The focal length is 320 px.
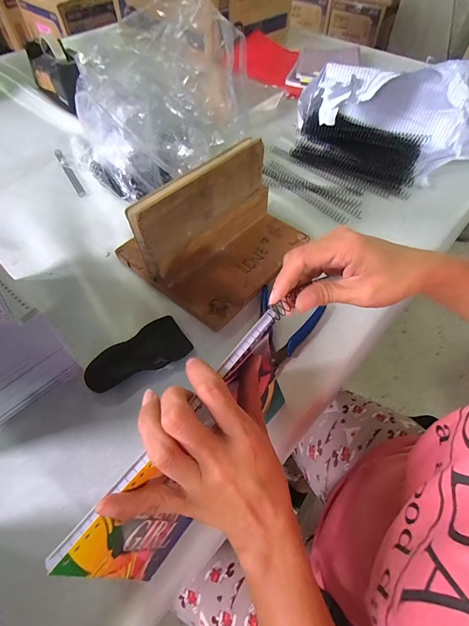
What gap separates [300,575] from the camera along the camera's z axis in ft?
0.678

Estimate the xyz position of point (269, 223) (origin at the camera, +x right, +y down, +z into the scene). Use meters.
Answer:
(0.053, -0.135, 0.482)

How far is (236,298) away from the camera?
0.410 m

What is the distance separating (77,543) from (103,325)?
10.90 inches

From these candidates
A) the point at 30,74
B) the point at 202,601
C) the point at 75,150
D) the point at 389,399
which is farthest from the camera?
the point at 389,399

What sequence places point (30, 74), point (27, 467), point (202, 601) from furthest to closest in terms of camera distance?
point (30, 74) → point (202, 601) → point (27, 467)

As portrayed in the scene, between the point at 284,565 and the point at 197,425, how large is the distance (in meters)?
0.115

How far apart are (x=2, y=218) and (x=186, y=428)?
54.5 cm

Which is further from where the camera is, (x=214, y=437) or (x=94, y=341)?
(x=94, y=341)

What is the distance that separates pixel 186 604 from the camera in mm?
414

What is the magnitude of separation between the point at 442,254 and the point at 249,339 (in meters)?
0.179

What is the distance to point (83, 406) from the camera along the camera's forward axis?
13.77 inches

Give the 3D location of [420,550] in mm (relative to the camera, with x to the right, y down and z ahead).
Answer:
(128, 163, 219)

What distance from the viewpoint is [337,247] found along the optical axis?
23.1 centimetres

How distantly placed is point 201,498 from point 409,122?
72.9cm

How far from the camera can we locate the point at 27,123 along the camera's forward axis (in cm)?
66.0

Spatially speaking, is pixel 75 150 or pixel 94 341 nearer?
pixel 94 341

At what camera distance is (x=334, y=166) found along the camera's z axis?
0.587 meters

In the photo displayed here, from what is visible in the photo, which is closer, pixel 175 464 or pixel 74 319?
pixel 175 464

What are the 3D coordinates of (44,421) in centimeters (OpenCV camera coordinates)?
(-20.3, 11.6, 34.1)

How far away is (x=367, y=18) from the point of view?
1381 millimetres

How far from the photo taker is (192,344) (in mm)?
388

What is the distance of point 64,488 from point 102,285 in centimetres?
24.9
